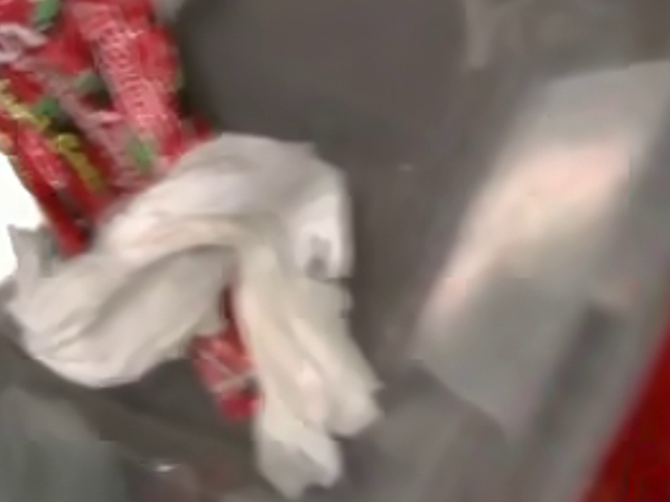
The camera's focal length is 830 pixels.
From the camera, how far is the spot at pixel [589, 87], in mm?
The camera is 200 mm from the spot at pixel [589, 87].
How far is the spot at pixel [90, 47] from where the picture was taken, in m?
0.196 m.
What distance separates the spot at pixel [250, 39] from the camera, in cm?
23.0 cm or so.
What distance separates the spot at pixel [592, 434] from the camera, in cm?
I'd say 14.2 cm.
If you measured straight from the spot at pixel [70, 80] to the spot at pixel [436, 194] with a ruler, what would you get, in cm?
I get 10.5 cm.
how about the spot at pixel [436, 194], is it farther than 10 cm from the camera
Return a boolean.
True
